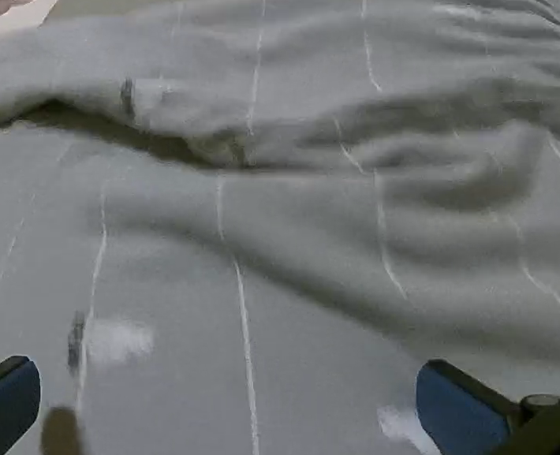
Comparing the spot at pixel (387, 263) and the spot at pixel (54, 101), the more distant object is the spot at pixel (54, 101).
The image puts the spot at pixel (146, 216) at a depth of 19.6 centimetres.
From where the picture was taken, the spot at pixel (363, 293) is about 17.4 centimetres away.
Looking through the camera, the spot at pixel (474, 318) is about 16.4 centimetres away.
In camera coordinates, the spot at pixel (136, 339) has a depth of 16.8 centimetres.
Along the camera's viewing axis, the spot at pixel (109, 265) is 18.6 centimetres out.
The estimated distance from the spot at pixel (54, 101) to the spot at pixel (109, 265) is 9.7 centimetres.
The spot at pixel (363, 293) and the spot at pixel (146, 216) are 7.7 centimetres apart.
